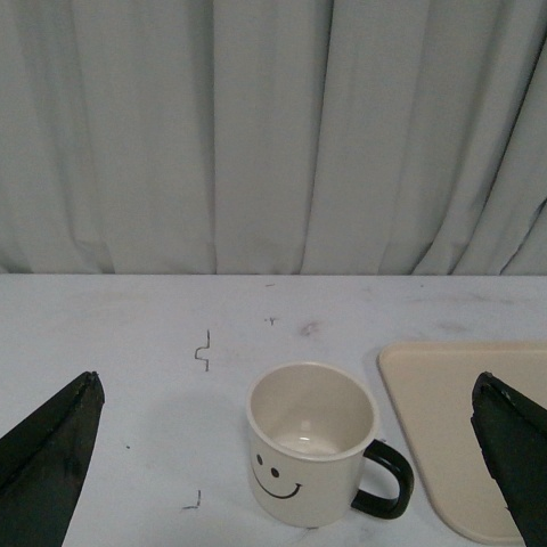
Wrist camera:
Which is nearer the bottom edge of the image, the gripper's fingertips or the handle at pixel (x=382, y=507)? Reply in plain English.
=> The handle at pixel (x=382, y=507) is closer to the bottom edge than the gripper's fingertips.
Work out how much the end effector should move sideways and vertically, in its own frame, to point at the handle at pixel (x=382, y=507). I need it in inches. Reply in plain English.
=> To center the handle at pixel (x=382, y=507) on the tool axis, the gripper moves 3.8in to the right and 9.4in down.
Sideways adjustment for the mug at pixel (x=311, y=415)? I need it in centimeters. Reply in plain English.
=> The left-right offset of the mug at pixel (x=311, y=415) with respect to the end effector is 5.6cm to the right.
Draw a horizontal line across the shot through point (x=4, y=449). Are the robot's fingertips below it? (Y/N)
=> N.
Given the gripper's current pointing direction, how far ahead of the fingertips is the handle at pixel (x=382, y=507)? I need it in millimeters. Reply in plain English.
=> Moving straight along its axis, the tool tip reaches the level of the handle at pixel (x=382, y=507) after 125mm.
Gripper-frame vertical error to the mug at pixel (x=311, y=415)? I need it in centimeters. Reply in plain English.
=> The gripper's vertical error to the mug at pixel (x=311, y=415), expressed in its own frame, is 22.6cm down.
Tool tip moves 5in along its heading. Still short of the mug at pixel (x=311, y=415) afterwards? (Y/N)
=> Y.
